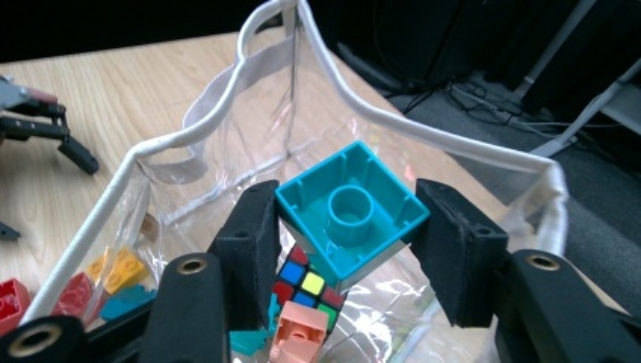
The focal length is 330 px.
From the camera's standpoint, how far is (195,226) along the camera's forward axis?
0.329m

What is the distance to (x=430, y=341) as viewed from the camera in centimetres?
30.0

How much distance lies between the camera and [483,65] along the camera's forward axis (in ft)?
6.225

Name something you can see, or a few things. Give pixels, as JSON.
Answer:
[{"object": "teal block", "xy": [349, 209]}]

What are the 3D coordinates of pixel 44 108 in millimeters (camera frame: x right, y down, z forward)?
(-262, -70, 311)

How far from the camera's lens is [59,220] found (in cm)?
31.0

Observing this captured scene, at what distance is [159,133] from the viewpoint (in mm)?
403

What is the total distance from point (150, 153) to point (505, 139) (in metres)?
1.777

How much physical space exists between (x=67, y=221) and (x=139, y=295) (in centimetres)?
11.9

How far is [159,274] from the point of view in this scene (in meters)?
0.292

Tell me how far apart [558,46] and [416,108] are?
2.605 feet

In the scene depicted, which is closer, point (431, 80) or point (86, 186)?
point (86, 186)

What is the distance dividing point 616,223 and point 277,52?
1.701m

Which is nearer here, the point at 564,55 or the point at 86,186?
the point at 86,186

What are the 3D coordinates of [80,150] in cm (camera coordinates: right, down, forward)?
(-24.0, -3.1, 32.8)

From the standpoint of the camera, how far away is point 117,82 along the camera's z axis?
0.447 meters

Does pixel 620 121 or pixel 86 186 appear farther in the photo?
pixel 620 121

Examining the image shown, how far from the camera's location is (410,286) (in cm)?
33.1
